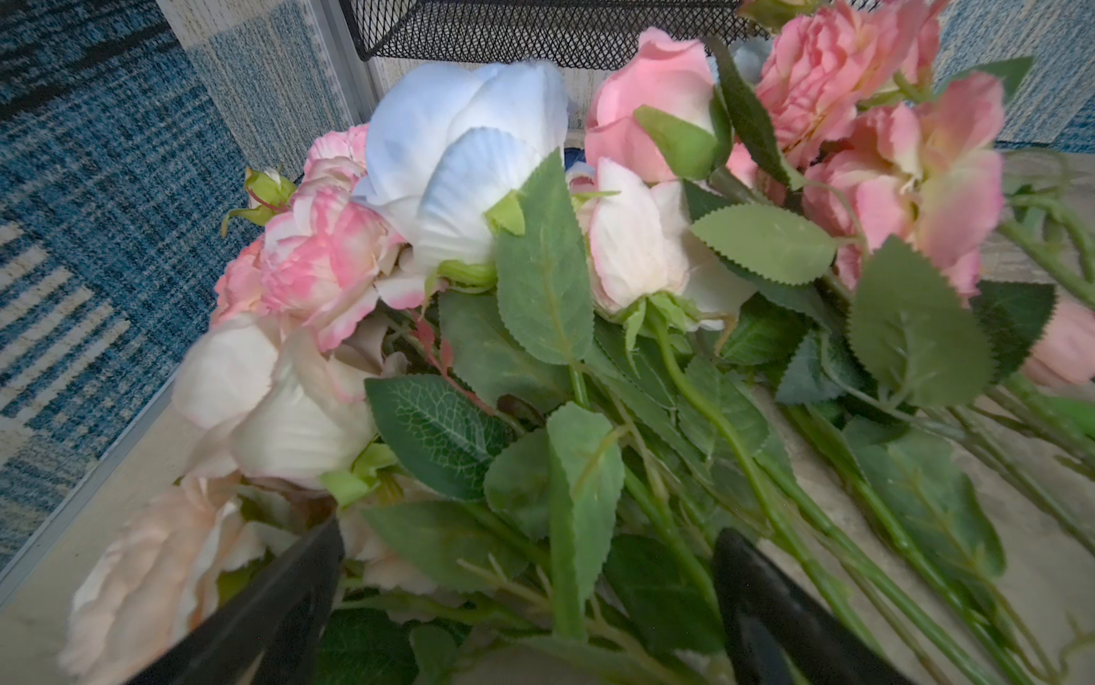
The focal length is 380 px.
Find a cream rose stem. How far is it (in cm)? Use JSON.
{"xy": [766, 500], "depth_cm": 11.8}
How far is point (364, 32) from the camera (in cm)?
29.8
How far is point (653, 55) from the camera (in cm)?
15.0
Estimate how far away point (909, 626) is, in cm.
13.5
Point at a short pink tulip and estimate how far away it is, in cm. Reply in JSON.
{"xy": [918, 167], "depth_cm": 12.7}
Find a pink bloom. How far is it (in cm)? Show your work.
Location: (667, 79)
Endpoints: (598, 89), (711, 123)
Size in the image = sqrt((711 - 598)**2 + (123 - 89)**2) = 118 px
Actual size ~ 4.9 cm
Depth = focal length * actual size / size in the image = 380 * 4.9 / 118 = 15.8 cm
